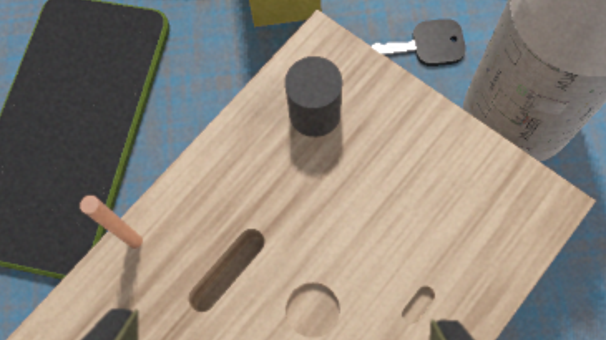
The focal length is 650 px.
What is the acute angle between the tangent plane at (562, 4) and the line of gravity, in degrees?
26
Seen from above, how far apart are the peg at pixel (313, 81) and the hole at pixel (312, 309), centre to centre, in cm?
7.9
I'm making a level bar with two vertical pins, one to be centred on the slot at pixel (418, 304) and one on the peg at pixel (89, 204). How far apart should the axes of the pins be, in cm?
10.9
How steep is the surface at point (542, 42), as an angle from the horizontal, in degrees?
90
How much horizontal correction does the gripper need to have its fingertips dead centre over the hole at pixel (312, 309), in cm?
2.2
